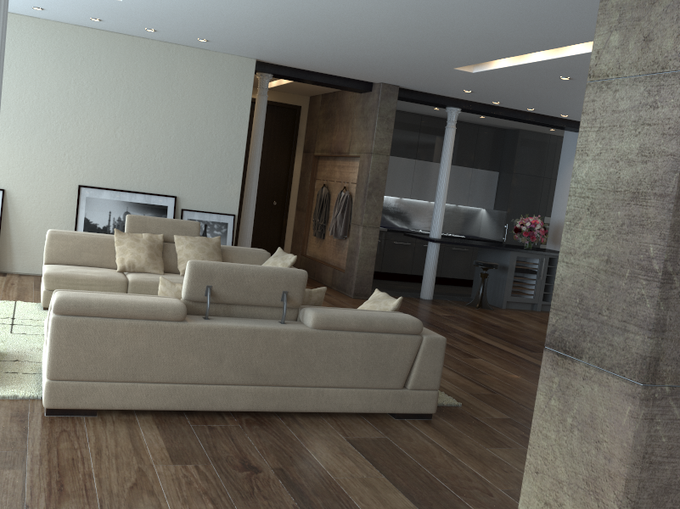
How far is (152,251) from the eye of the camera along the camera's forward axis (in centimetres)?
769

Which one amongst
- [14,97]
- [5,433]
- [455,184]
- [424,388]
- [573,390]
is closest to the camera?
[573,390]

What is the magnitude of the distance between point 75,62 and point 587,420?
25.8ft

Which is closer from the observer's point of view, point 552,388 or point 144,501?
point 552,388

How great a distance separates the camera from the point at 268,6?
21.7 feet

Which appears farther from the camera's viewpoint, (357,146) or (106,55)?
(357,146)

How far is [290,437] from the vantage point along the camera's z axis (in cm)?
446

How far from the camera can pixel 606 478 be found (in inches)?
99.9

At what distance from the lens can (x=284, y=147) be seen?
1302 cm

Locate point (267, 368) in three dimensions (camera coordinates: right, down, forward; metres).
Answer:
(-0.45, 0.71, 4.69)

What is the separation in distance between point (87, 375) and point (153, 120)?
5538 mm

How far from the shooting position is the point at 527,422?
5.47m

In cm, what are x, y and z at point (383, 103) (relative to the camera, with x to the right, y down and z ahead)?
(59, -207, 1033)

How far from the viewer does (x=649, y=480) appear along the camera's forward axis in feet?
8.20

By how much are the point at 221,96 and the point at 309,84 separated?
226cm

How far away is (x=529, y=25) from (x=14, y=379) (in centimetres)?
469

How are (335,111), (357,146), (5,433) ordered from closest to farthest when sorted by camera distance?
(5,433), (357,146), (335,111)

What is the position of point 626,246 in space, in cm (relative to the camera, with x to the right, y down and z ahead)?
(96, -3, 255)

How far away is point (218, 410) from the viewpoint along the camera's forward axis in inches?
182

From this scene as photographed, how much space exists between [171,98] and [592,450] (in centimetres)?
774

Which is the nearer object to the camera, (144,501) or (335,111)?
(144,501)

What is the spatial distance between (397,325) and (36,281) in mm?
5261

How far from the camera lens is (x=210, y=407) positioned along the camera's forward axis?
4588mm
